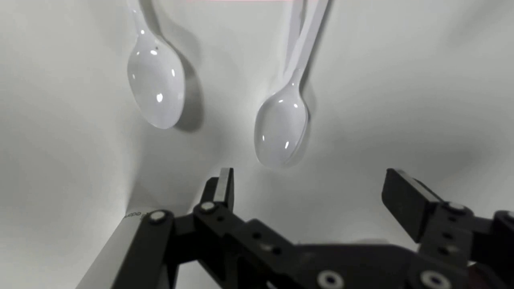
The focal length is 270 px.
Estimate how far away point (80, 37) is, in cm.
16.8
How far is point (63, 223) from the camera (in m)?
0.289
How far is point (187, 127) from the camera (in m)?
0.206
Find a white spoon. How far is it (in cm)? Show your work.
Pixel: (154, 67)
Edge pixels: (127, 64), (181, 64)
Span in the image = 181 - 127 = 54 px
Actual span ≈ 3.5 cm
Depth = focal length * actual span / span in the image = 270 * 3.5 / 54 = 17.5 cm
